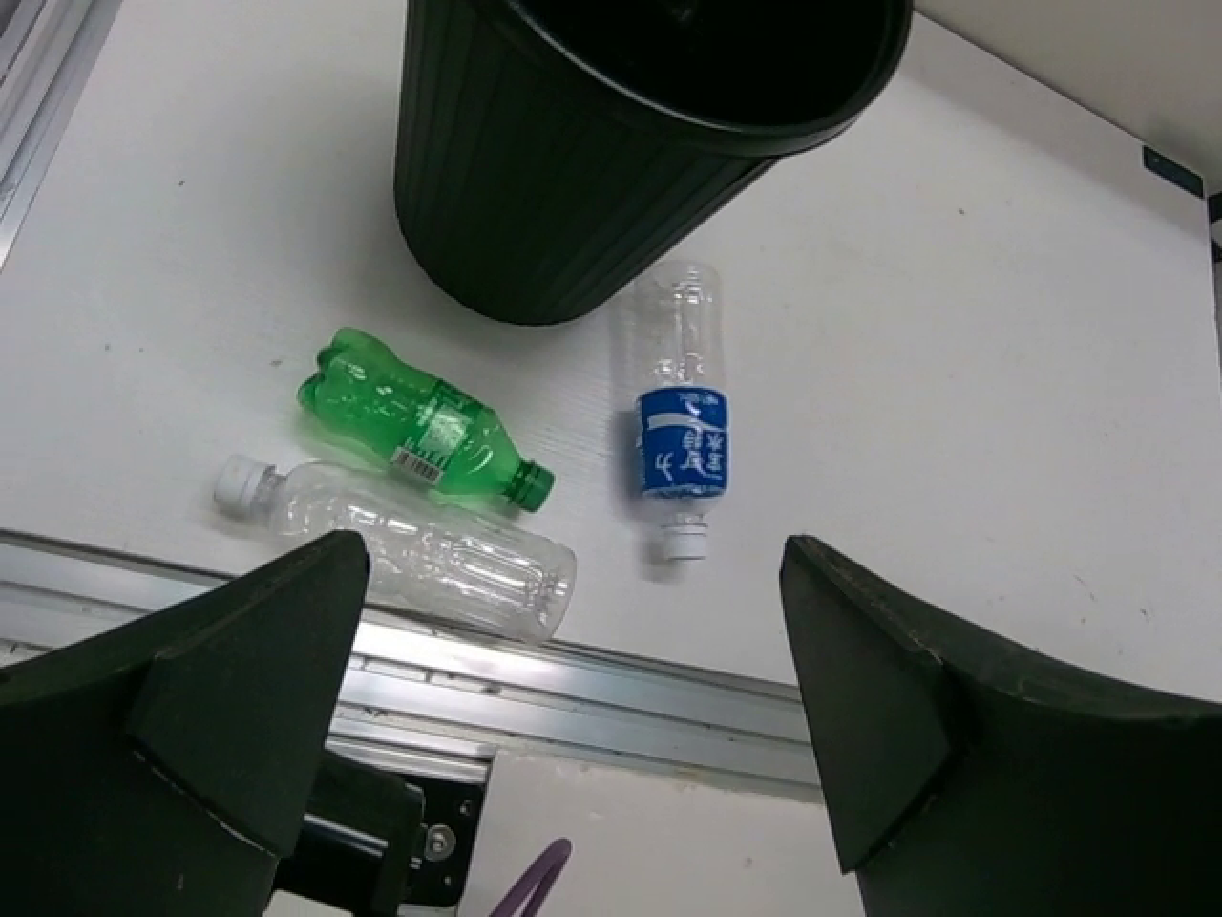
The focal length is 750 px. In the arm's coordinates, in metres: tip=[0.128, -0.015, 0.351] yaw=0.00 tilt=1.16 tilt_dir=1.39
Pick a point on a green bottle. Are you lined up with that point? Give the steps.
Green bottle: at (447, 440)
Going straight down, the gripper lands at: (369, 615)
Gap right in the picture ≈ 0.031 m
Gap up in the picture ≈ 0.100 m
Picture right, in the arm's axes = (cos(yaw), sin(yaw)) = (cos(0.00), sin(0.00)) = (1.000, 0.000)
Picture up, in the arm's axes = (-sin(yaw), cos(yaw)) = (0.000, 1.000)
Move = gap right × picture right + gap up × picture up = 0.031 × (1.000, 0.000) + 0.100 × (0.000, 1.000) = (0.031, 0.100) m
Goal = tip + move = (0.128, -0.015) + (0.031, 0.100) = (0.159, 0.085) m
Distance to move = √(0.031² + 0.100²) = 0.105 m
Lined up (within 0.02 m)? 0.105 ≥ 0.02, so no
